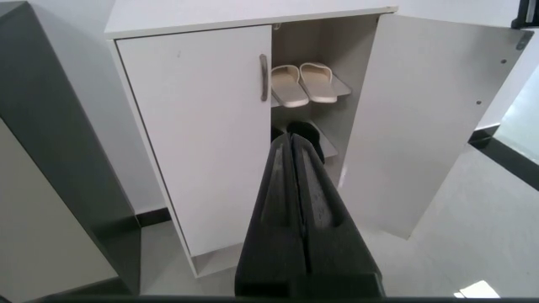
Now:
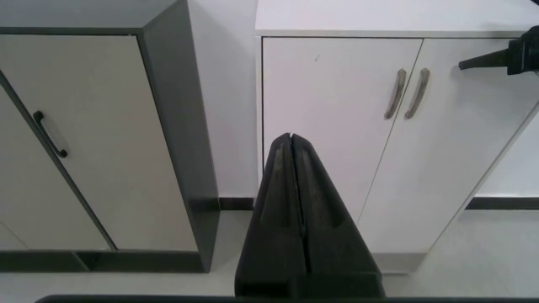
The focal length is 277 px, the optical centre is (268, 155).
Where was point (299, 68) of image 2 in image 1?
[163, 66]
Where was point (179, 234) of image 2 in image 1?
[91, 262]
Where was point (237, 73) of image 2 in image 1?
[121, 83]
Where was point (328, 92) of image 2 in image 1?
[199, 85]
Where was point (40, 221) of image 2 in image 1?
out of view
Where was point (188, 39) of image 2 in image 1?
[52, 53]
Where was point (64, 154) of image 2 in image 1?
out of view
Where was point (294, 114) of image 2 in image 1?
[173, 112]
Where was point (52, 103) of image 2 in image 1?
out of view
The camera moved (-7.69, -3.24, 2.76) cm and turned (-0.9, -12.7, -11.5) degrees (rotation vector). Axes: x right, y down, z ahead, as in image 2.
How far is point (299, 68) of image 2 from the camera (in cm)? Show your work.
Same point in image 1: (163, 66)
Lens distortion: small
With the camera's turn undone = (163, 66) rotated by (0.9, 12.7, 11.5) degrees = (247, 53)
Parallax in x = 247 - 299 = -52 px
Pixels from centre = 247 - 268 = -21 px
Depth = (focal length * move right - pixels from centre * move ahead) / parallax = (277 * (-7.69) - (-21) * 2.76) / (-52) = (-2130.13 - (-57.96)) / (-52) = -2072.17 / (-52) = 39.8 cm
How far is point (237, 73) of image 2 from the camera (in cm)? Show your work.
Same point in image 1: (121, 83)
Lens distortion: small
With the camera's turn undone = (121, 83) rotated by (0.9, 12.7, 11.5) degrees = (207, 64)
Parallax in x = 207 - 237 = -30 px
Pixels from centre = 207 - 268 = -61 px
Depth = (focal length * move right - pixels from centre * move ahead) / parallax = (277 * (-7.69) - (-61) * 2.76) / (-30) = (-2130.13 - (-168.36)) / (-30) = -1961.77 / (-30) = 65.4 cm
